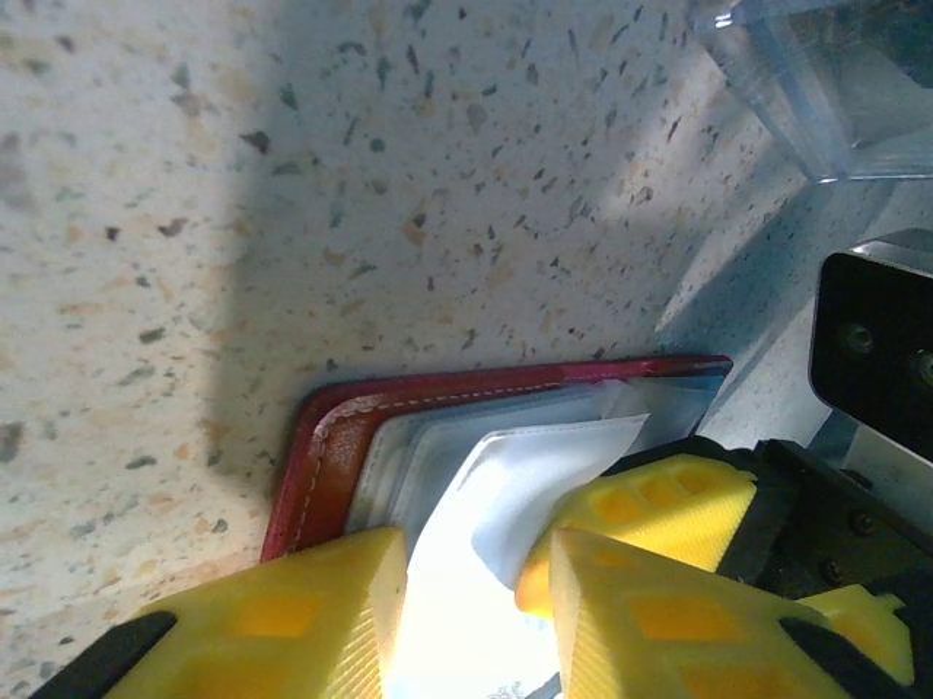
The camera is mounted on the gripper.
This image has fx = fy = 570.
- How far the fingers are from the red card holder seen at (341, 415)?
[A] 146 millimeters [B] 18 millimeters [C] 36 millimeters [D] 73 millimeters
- C
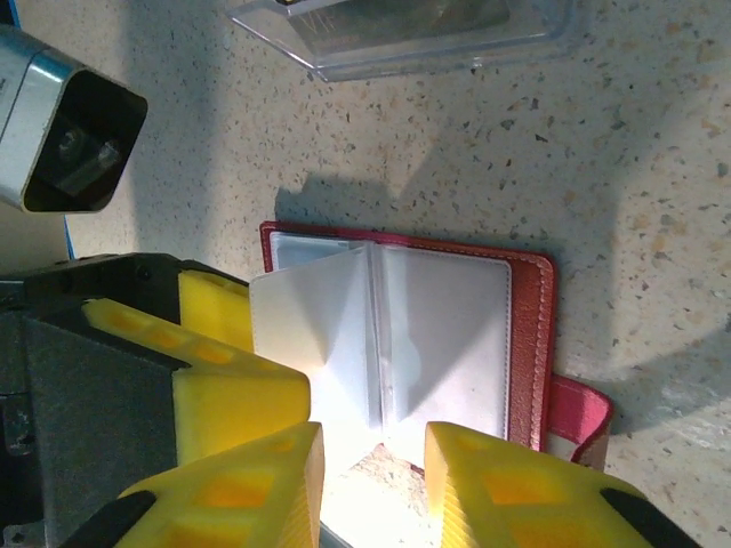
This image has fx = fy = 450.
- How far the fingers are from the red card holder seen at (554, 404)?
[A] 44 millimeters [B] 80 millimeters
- B
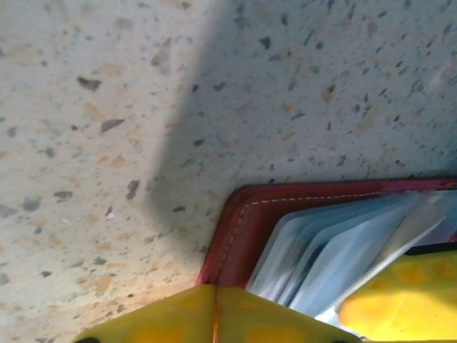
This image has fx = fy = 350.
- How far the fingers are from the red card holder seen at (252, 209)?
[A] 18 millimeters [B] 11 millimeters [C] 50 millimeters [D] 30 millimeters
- D
